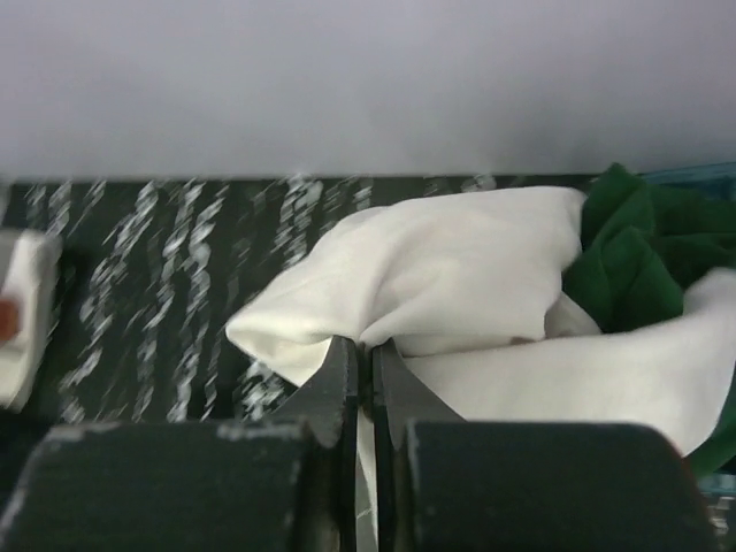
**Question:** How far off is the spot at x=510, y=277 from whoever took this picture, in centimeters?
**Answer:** 16.2 cm.

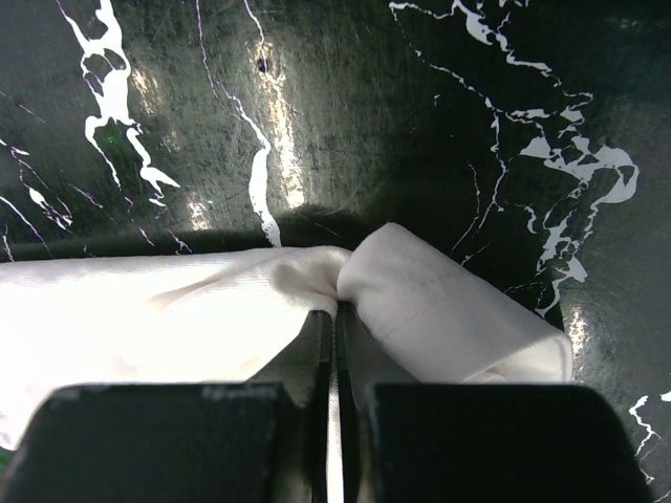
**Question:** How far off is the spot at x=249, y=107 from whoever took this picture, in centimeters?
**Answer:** 11.3 cm.

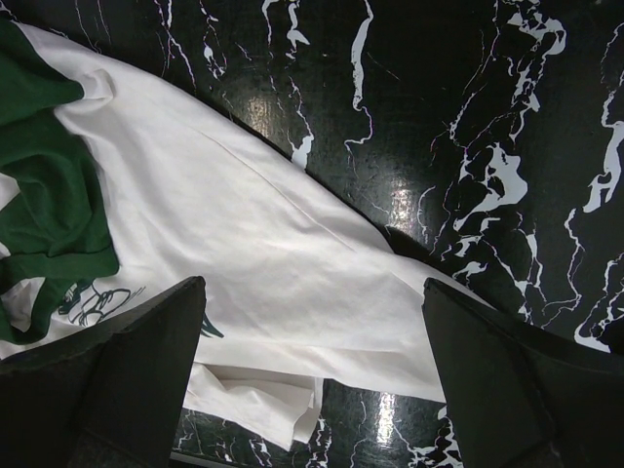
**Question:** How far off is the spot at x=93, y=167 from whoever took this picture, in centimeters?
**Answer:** 27.5 cm.

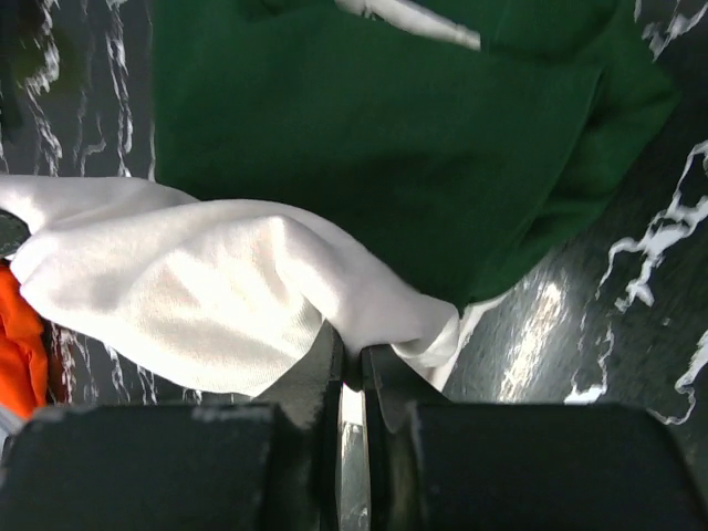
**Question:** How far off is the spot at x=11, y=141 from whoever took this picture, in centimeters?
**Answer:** 42.9 cm.

